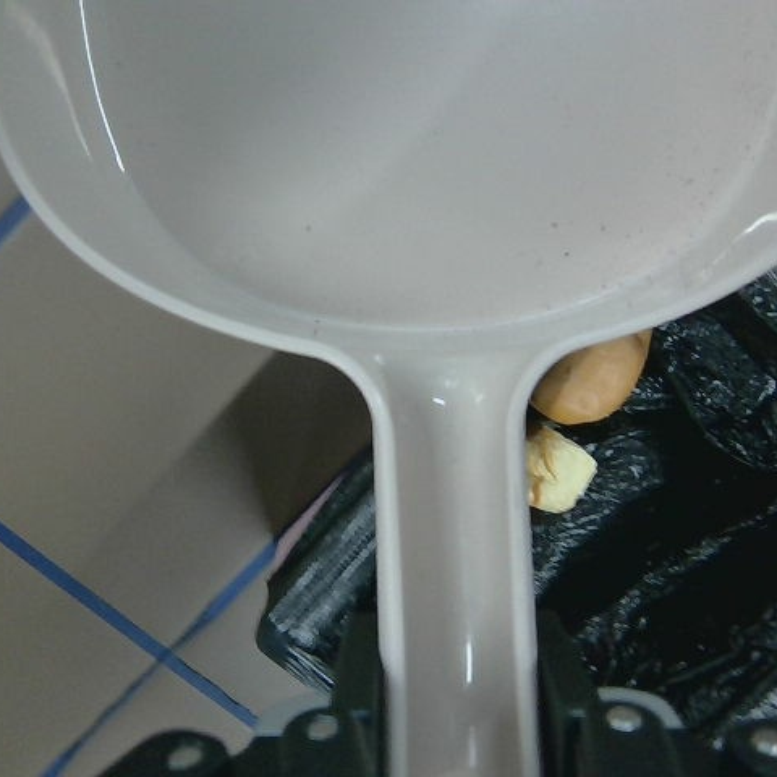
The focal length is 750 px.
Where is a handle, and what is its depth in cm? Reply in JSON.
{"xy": [454, 538], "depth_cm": 14.5}
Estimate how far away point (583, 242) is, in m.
0.20
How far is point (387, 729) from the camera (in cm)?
12.8
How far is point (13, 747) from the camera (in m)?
0.48
